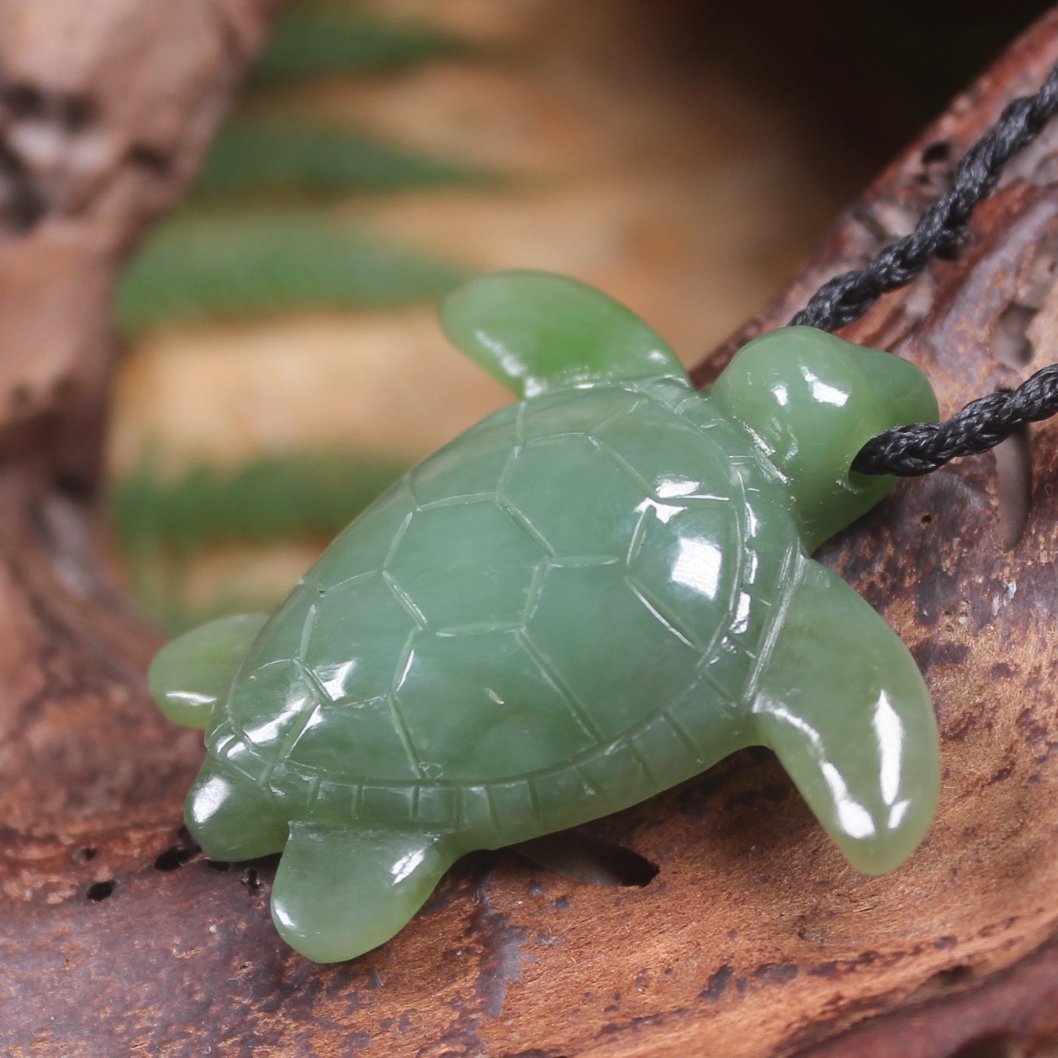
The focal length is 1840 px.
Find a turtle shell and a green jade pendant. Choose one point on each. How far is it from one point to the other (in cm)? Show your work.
Turtle shell: pixel (522, 625), depth ≈ 7.8 cm
Green jade pendant: pixel (564, 620), depth ≈ 7.8 cm
Offset in the image plane ≈ 0.2 cm
Depth offset = 7.8 − 7.8 = 0.0 cm
Total distance = √(offset in the image plane² + depth offset²) = √(0.2² + 0.0²) = 0.2 cm
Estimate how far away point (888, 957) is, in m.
0.075
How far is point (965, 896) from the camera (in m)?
0.076
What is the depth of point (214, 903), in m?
0.083
